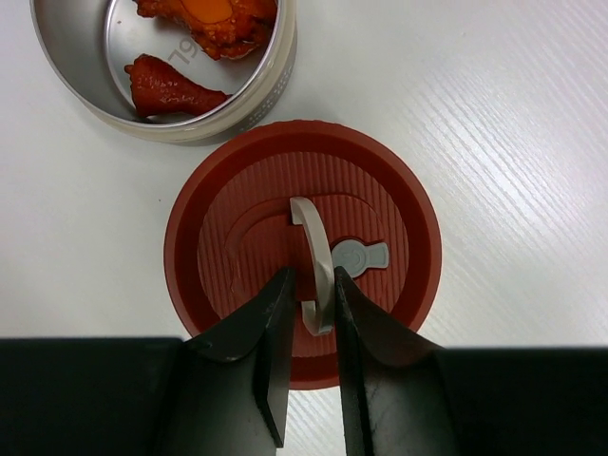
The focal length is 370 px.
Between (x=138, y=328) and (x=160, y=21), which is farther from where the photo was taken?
(x=138, y=328)

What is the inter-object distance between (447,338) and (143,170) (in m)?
0.205

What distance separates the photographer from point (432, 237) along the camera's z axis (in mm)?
156

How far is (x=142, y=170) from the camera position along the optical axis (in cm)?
21.6

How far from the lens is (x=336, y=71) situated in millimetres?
206

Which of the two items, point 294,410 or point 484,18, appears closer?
point 484,18

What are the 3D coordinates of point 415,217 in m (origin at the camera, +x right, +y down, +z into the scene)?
(0.045, -0.005, 0.158)

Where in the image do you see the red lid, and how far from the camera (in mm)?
[237,237], 158 mm

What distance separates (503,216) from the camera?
0.691ft

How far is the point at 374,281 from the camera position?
15.9 cm

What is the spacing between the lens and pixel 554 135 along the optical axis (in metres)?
0.205

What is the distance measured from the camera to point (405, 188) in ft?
0.512

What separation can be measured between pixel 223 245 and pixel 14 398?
129 mm

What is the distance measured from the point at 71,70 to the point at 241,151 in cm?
9.3

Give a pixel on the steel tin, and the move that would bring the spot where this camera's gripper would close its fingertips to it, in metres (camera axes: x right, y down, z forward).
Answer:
(275, 76), offset (-0.016, -0.089, 0.020)

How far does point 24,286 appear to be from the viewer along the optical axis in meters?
0.226

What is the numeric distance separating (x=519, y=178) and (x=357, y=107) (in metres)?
0.100

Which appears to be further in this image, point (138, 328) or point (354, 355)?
point (138, 328)

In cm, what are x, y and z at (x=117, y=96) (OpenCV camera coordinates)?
(-10.4, -7.2, 19.9)
